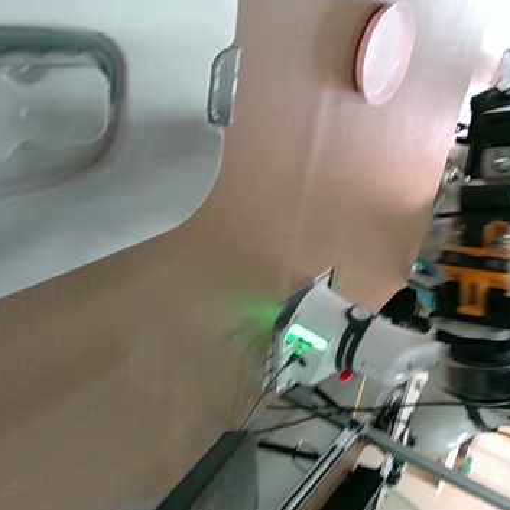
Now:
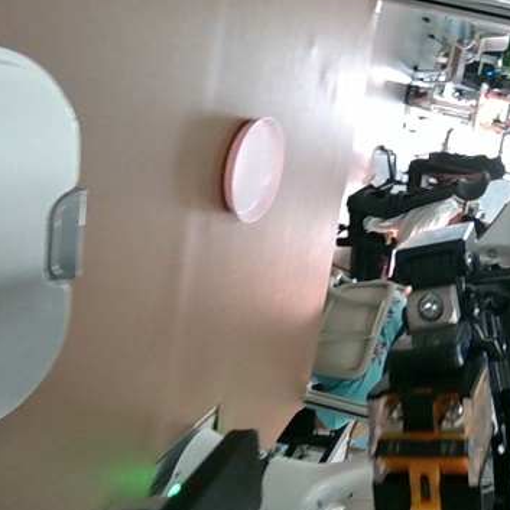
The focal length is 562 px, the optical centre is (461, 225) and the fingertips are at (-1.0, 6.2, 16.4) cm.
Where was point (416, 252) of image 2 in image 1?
[498, 116]
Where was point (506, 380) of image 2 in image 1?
out of view
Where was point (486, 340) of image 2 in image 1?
out of view
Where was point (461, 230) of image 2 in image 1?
out of view
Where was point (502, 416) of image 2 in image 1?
out of view
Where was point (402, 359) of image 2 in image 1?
[470, 192]
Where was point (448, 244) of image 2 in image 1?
out of view
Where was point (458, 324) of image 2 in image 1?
out of view
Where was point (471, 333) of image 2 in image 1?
out of view
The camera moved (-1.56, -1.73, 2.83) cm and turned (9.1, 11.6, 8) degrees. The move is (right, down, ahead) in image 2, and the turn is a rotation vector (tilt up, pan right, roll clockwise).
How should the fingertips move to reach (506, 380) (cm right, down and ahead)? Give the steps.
In image 1: out of view, so can't triangulate
Estimated depth ≈ 23.3 cm
Right of the camera = (x − centre x) × depth ÷ focal length = (506 − 461) × 23.3 ÷ 562 = 1.9 cm
Down from the camera = (y − centre y) × depth ÷ focal length = (380 − 225) × 23.3 ÷ 562 = 6.4 cm
Offset = (right, down, depth) − fingertips = (1.9, 6.4, 23.3) − (-1.0, 6.2, 16.4) = (2.9, 0.2, 6.9) cm
Between the fingers? no
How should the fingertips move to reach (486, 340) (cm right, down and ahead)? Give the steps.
In image 1: out of view, so can't triangulate
Estimated depth ≈ 19.3 cm
Right of the camera = (x − centre x) × depth ÷ focal length = (486 − 461) × 19.3 ÷ 562 = 0.9 cm
Down from the camera = (y − centre y) × depth ÷ focal length = (340 − 225) × 19.3 ÷ 562 = 3.9 cm
Offset = (right, down, depth) − fingertips = (0.9, 3.9, 19.3) − (-1.0, 6.2, 16.4) = (1.9, -2.3, 2.9) cm
Between the fingers? no
